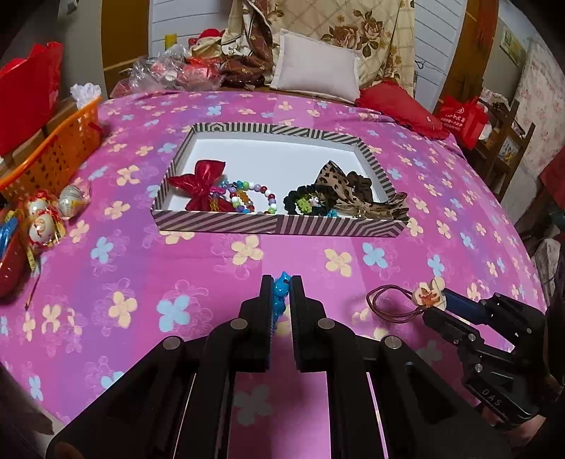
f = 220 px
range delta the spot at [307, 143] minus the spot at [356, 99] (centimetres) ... -39.6
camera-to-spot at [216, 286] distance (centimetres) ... 21.1
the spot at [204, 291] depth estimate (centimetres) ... 20.6
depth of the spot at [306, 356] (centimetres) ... 6.7
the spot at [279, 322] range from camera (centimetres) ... 19.8
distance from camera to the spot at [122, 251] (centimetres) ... 21.5
